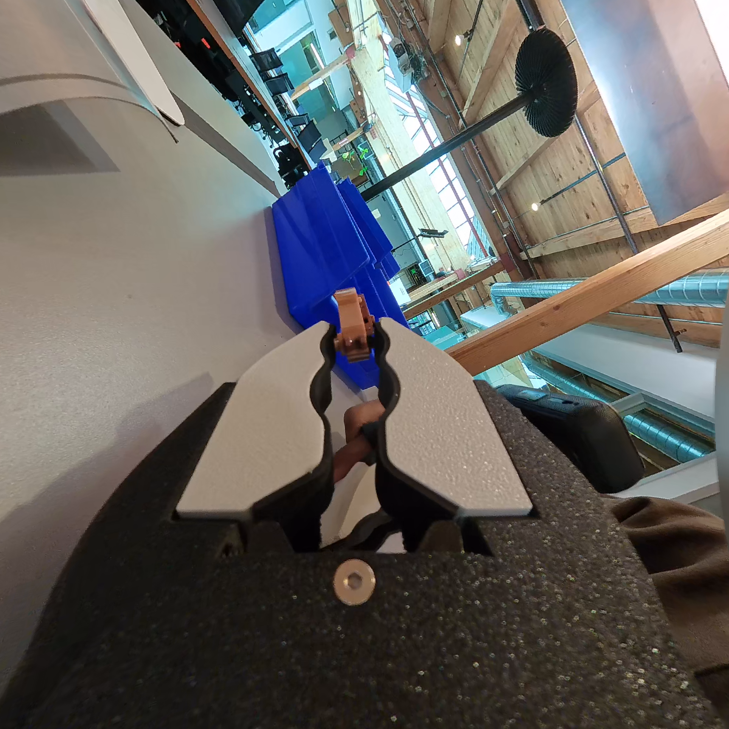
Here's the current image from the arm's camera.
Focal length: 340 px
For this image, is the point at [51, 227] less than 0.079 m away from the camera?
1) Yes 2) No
2) No
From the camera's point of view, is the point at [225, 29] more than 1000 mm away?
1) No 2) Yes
2) Yes
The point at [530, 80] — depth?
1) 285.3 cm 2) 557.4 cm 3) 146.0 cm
3) 146.0 cm
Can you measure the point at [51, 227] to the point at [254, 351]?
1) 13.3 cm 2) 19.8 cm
1) 13.3 cm
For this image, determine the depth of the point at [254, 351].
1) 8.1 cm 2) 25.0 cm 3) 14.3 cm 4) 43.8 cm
2) 25.0 cm
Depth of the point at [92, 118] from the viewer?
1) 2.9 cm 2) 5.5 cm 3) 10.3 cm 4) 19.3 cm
4) 19.3 cm
